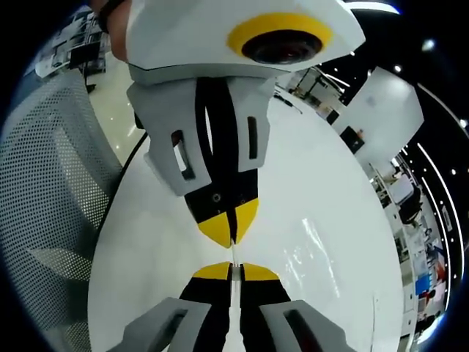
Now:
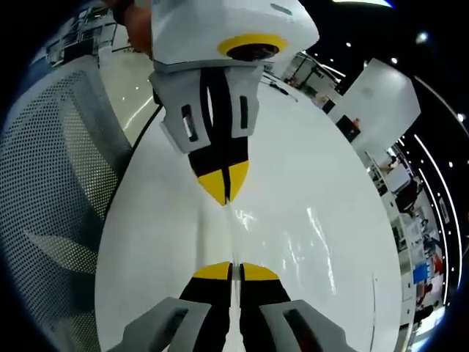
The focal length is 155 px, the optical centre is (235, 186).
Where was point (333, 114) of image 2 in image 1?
[337, 125]
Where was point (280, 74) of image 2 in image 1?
[284, 84]
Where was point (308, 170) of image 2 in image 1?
[311, 190]
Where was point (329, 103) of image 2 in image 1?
[333, 113]
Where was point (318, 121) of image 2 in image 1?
[322, 133]
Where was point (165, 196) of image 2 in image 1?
[155, 225]
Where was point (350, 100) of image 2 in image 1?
[354, 110]
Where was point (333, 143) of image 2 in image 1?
[338, 157]
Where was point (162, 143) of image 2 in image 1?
hidden
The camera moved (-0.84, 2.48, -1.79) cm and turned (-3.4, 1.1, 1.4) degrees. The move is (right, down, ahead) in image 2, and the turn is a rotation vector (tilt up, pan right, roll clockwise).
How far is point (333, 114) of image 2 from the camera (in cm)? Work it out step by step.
Match in image 1: (337, 125)
Lens distortion: too large to triangulate
Estimated depth ≈ 209.1 cm
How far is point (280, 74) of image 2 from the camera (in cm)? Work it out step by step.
Match in image 1: (284, 84)
Lens distortion: too large to triangulate
Estimated depth ≈ 433.6 cm
